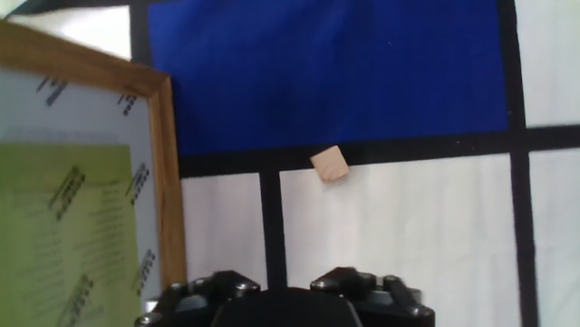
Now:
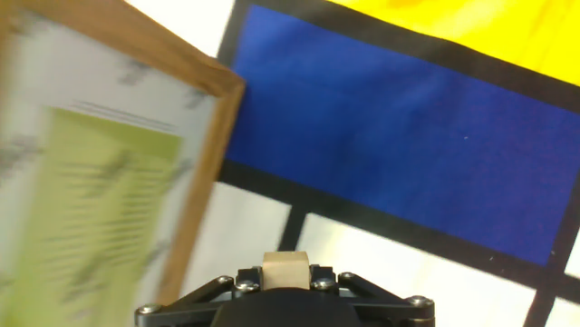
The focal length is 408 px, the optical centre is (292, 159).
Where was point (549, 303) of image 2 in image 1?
[526, 162]
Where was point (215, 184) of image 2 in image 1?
[182, 182]
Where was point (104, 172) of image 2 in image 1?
[60, 193]
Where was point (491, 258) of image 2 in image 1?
[458, 142]
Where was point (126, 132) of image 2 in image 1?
[65, 149]
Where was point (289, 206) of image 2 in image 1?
[257, 174]
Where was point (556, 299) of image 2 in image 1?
[530, 154]
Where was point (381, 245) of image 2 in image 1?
[356, 173]
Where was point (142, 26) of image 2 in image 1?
[38, 41]
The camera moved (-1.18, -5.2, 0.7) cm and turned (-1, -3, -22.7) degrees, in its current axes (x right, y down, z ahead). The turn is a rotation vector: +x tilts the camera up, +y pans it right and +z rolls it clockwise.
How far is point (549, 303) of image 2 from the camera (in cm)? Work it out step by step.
Match in image 1: (526, 162)
Lens distortion: small
Corrected for the turn = (526, 162) rotated by (1, 3, 22.7) degrees = (536, 252)
Disparity in y = 252 - 303 = -51 px
Pixels from centre = 252 - 159 = 93 px
Depth = (focal length * move down - pixels from centre * move ahead) / disparity = (408 * (-5.2) - 93 * 0.7) / (-51) = (-2121.6 - 65.1) / (-51) = -2186.7 / (-51) = 42.9 cm
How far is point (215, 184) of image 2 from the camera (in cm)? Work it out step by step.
Match in image 1: (182, 182)
Lens distortion: small
Corrected for the turn = (182, 182) rotated by (1, 3, 22.7) degrees = (205, 135)
Disparity in y = 135 - 184 = -49 px
Pixels from centre = 135 - 159 = -24 px
Depth = (focal length * move down - pixels from centre * move ahead) / disparity = (408 * (-5.2) - (-24) * 0.7) / (-49) = (-2121.6 - (-16.8)) / (-49) = -2104.8 / (-49) = 43.0 cm
